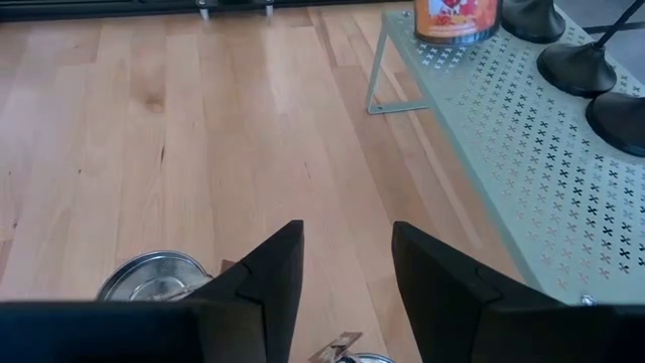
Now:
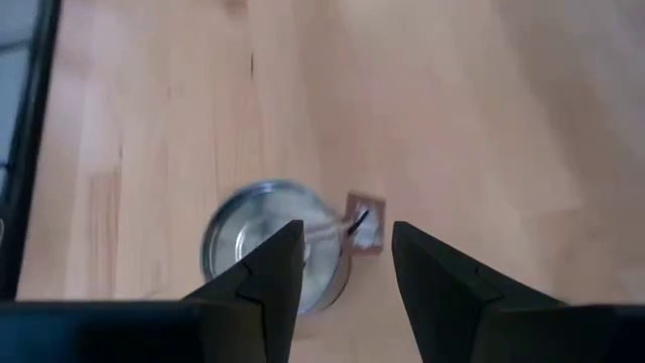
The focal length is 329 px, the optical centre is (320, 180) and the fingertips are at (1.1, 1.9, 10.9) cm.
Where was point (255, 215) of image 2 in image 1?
[147, 278]
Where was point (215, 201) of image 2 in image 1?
[112, 269]
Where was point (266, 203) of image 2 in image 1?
[157, 267]
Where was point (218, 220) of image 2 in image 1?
[110, 284]
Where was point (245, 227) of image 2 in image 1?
[138, 288]
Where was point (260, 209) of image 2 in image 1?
[152, 272]
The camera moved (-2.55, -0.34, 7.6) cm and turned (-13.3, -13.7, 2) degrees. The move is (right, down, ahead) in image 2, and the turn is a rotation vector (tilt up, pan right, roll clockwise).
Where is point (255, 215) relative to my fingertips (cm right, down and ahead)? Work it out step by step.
Match in image 1: (147, 278)
Lens distortion: small, but there's too little parallax to triangulate reliably
Estimated depth ~ 18.5 cm
Right of the camera = (x - centre x) * depth / focal length = (255 - 320) * 18.5 / 329 = -3.7 cm
Down from the camera = (y - centre y) * depth / focal length = (215 - 180) * 18.5 / 329 = 2.0 cm
From the fingertips = (right, down, depth) - fingertips = (-3.7, 2.0, 18.5) - (1.1, 1.9, 10.9) = (-4.8, 0.1, 7.6) cm
Between the fingers? no
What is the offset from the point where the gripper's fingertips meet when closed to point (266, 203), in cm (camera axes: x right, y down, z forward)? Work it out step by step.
Match in image 1: (157, 267)
Lens distortion: small, but there's too little parallax to triangulate reliably
Estimated depth ~ 18.6 cm
Right of the camera = (x - centre x) * depth / focal length = (266 - 320) * 18.6 / 329 = -3.1 cm
Down from the camera = (y - centre y) * depth / focal length = (203 - 180) * 18.6 / 329 = 1.3 cm
From the fingertips = (right, down, depth) - fingertips = (-3.1, 1.3, 18.6) - (1.1, 1.9, 10.9) = (-4.2, -0.6, 7.7) cm
Between the fingers? no
